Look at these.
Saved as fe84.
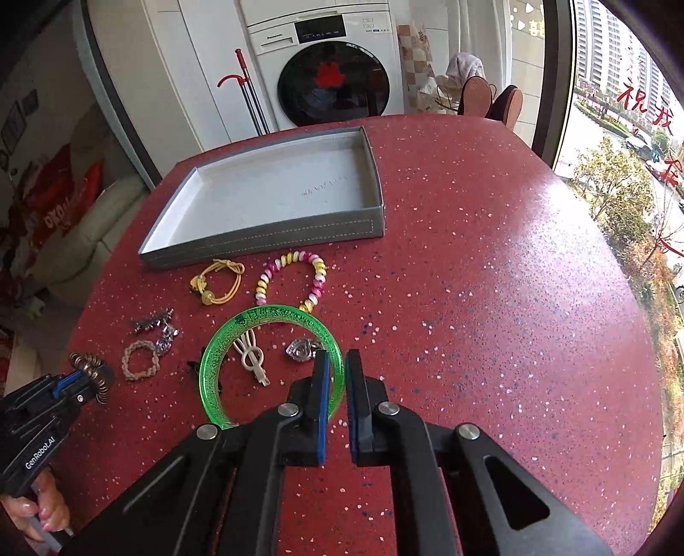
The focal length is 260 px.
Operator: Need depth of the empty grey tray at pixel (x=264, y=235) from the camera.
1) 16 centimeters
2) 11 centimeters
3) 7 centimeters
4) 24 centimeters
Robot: 4
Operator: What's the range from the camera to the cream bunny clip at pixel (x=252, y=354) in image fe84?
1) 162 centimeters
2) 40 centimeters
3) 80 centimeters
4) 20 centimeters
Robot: 4
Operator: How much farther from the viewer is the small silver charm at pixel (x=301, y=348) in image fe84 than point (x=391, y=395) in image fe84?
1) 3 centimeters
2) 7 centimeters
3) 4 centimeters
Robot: 1
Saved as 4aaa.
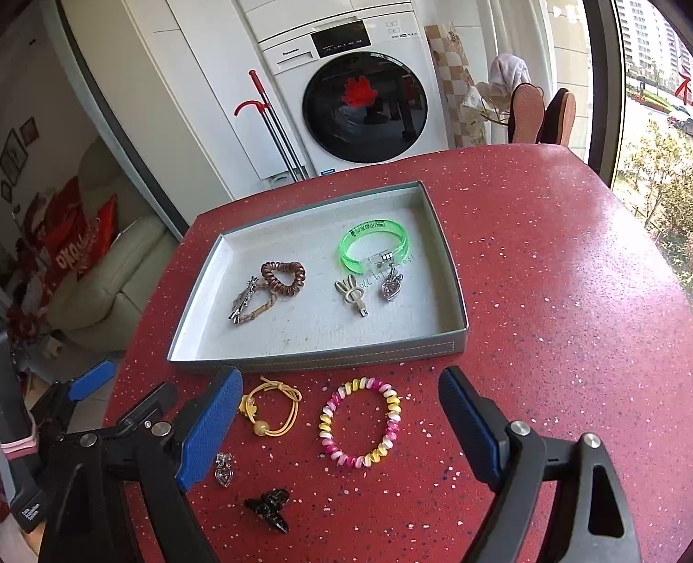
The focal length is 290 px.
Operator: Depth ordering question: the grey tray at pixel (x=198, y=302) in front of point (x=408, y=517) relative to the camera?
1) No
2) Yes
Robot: 1
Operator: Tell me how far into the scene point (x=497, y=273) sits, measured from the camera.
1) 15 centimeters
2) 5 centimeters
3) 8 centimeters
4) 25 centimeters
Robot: 4
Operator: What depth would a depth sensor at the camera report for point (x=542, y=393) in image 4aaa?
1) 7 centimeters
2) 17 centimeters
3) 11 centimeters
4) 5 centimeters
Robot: 2
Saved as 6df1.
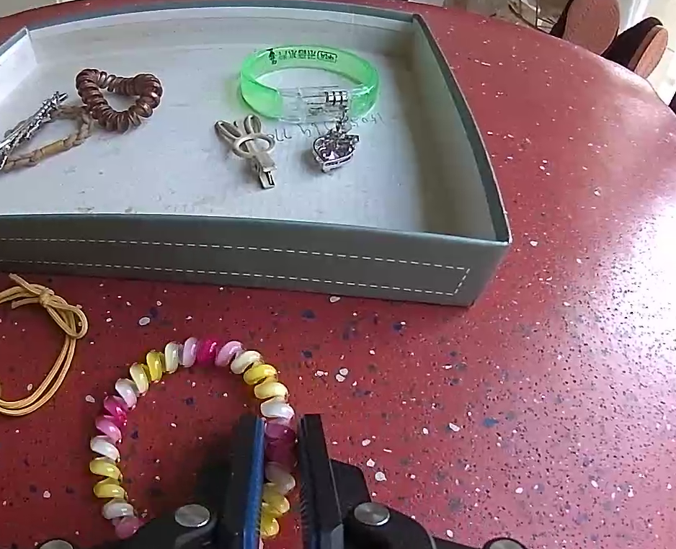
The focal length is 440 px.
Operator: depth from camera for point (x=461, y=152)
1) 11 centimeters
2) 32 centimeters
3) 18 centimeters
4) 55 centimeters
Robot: 3
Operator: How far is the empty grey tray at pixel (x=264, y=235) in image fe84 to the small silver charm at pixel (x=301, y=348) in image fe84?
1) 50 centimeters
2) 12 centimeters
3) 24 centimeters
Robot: 2
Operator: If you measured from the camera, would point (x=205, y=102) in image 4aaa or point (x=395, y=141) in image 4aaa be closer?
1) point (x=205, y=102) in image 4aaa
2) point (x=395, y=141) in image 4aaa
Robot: 1
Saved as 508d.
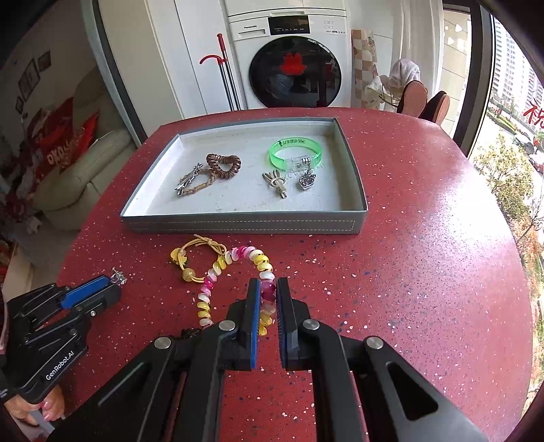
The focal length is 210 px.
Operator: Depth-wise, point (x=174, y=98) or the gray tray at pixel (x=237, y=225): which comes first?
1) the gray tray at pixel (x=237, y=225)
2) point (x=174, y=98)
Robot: 1
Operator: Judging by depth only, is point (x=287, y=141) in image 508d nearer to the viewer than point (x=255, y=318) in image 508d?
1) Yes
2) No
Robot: 2
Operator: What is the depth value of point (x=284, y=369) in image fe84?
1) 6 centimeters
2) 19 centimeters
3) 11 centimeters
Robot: 2
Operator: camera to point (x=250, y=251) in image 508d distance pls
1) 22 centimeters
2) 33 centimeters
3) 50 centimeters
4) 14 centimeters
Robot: 4
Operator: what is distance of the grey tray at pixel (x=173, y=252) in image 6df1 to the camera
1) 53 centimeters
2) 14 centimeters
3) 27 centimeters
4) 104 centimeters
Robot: 2
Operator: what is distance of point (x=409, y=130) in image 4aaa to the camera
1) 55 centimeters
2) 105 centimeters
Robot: 2
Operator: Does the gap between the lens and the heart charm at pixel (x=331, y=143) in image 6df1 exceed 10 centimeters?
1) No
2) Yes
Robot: 2
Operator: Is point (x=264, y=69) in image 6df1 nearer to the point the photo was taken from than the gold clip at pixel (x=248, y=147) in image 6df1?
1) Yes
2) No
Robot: 2
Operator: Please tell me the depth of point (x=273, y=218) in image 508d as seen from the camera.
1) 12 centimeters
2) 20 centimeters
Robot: 2
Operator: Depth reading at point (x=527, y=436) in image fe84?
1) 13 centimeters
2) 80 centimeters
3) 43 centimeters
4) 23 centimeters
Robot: 1
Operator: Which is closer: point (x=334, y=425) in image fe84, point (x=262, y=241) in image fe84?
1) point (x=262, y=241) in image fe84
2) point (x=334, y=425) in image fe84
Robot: 2
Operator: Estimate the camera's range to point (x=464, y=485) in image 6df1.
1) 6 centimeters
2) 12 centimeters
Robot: 2
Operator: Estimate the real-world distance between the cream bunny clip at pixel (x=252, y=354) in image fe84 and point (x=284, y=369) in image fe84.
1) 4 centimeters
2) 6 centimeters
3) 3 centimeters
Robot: 3
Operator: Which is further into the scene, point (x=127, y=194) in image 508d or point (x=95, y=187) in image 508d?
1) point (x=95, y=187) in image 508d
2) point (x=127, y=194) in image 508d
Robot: 1
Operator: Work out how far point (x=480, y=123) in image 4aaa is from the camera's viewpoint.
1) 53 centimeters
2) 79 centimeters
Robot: 2
